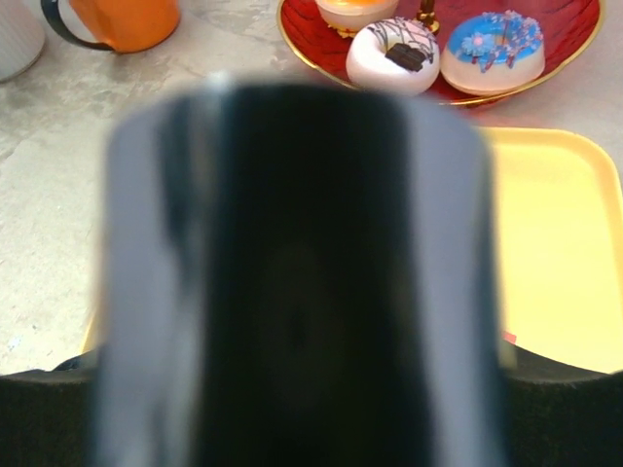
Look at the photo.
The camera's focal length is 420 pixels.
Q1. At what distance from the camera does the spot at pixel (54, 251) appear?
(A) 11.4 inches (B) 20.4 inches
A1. (A)

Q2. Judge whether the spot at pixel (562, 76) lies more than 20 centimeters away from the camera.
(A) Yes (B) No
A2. (A)

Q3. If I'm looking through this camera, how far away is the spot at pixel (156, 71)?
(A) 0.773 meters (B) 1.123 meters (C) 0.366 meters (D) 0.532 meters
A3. (C)

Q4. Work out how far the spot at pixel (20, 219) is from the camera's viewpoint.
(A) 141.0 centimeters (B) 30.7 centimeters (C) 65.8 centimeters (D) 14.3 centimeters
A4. (B)

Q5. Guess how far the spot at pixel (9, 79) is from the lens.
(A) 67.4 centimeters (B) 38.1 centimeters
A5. (B)

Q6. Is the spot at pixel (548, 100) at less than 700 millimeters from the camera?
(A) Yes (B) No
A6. (A)

